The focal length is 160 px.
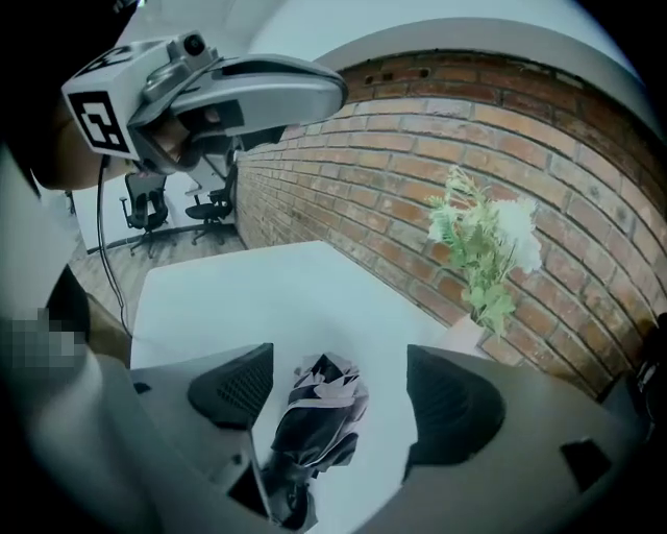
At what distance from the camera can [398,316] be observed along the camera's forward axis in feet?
1.17

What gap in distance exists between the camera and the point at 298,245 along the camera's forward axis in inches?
22.06

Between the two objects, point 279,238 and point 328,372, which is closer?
point 328,372

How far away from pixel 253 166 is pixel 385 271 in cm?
145.2

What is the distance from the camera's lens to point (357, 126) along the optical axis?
0.41 m

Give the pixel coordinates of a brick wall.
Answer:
(521, 137)

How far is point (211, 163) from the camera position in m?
0.10

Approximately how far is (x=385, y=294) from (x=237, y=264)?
415mm

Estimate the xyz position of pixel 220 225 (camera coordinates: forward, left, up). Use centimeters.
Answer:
(196.4, 167.5, 60.8)

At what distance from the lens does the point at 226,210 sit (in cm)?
181.4

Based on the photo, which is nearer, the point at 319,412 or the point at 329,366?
the point at 319,412

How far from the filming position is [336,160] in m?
0.51

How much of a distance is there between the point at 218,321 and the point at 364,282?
1.210 feet

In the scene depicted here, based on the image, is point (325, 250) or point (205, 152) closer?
point (205, 152)

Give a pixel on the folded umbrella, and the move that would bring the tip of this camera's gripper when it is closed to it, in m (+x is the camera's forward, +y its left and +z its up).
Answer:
(319, 412), offset (0.022, 0.009, -0.097)

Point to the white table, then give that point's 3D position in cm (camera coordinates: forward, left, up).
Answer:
(312, 281), at (40.7, 6.0, -3.6)

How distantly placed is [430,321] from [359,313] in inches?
7.71

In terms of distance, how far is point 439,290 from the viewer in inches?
13.86

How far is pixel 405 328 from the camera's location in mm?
328

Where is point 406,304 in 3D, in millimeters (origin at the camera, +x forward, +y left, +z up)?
(401, -195, -100)
